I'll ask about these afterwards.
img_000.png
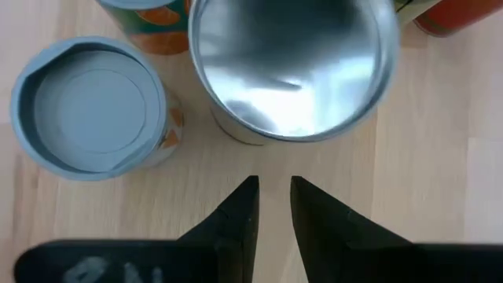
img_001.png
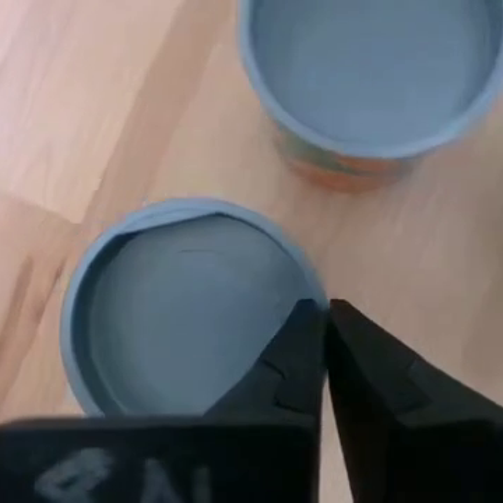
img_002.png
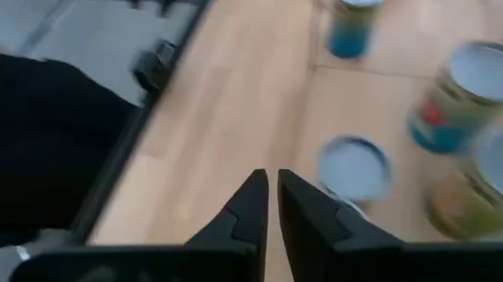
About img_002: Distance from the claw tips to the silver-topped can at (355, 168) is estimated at 7 in.
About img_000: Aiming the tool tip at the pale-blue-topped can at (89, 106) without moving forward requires 3 in to the left and 1 in up.
